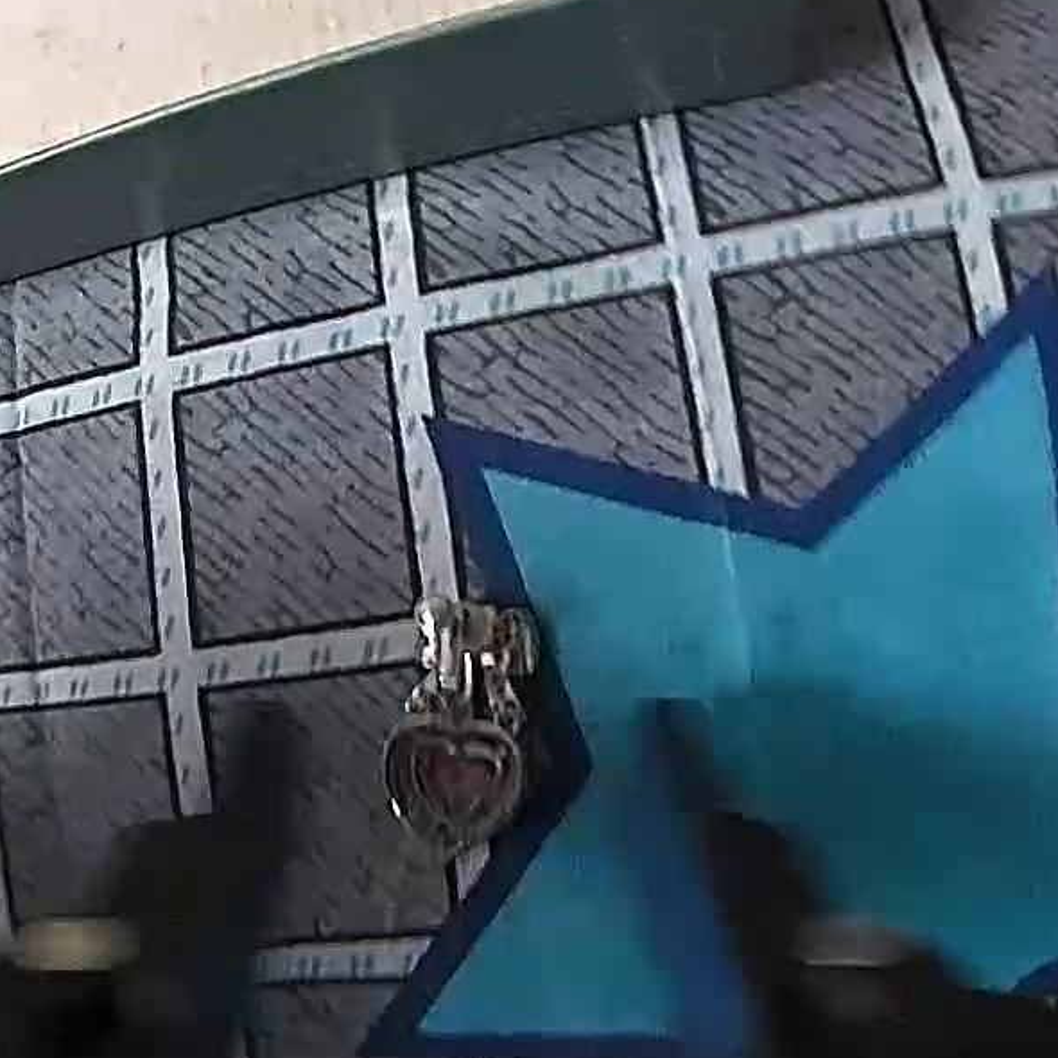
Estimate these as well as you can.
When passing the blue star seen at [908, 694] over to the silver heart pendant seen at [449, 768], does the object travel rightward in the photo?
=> no
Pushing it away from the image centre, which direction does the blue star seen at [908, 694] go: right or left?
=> right
